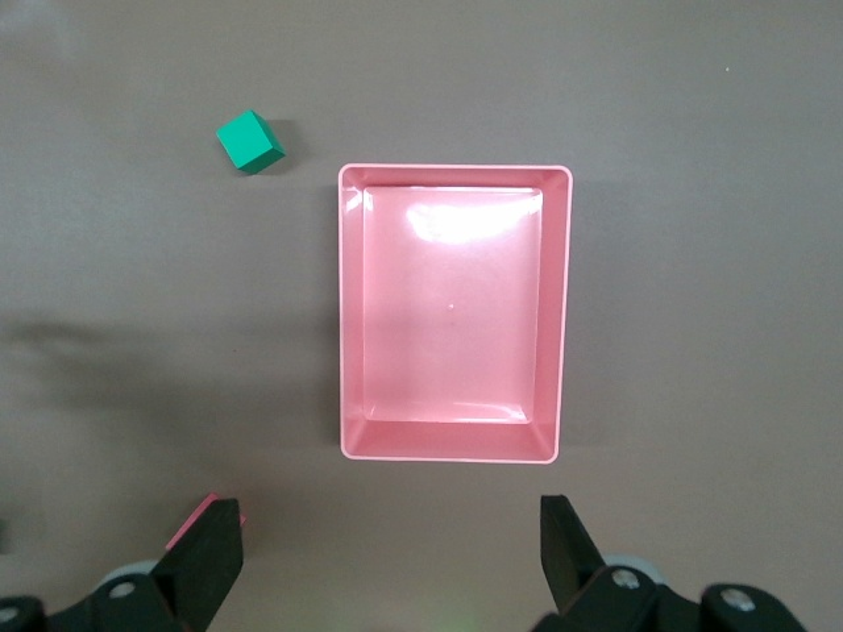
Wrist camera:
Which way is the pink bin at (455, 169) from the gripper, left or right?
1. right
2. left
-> 1. right
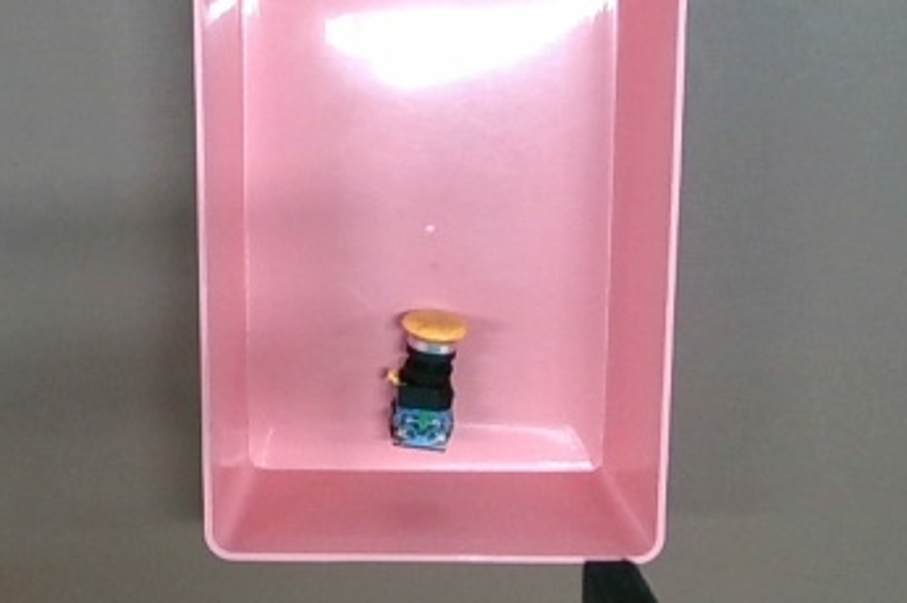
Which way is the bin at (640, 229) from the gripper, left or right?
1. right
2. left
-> 1. right
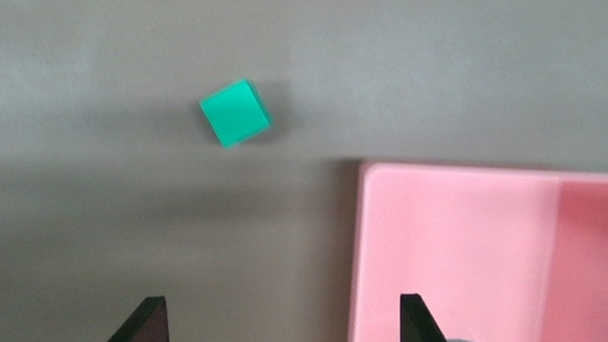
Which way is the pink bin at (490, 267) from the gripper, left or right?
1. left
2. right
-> 2. right
